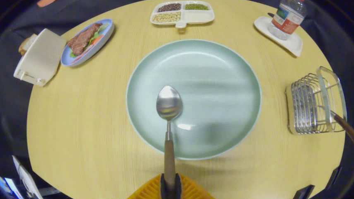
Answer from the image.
**what is distance of the green plate at (221, 72) to the camera**
About 8.2 in from the camera.

**What's the depth to the spot at (72, 180)?**
7.3 in or so.

**Which is at a greater distance from the camera, the spot at (239, 42) or the spot at (225, 198)?**
The spot at (239, 42), I'd say.

**What distance separates the spot at (119, 181) from the spot at (273, 100)?**
Best guess: 12.4 in.

**Say how far the spot at (225, 198) is from the green plate at (221, 72).**
Roughly 9.3 in.

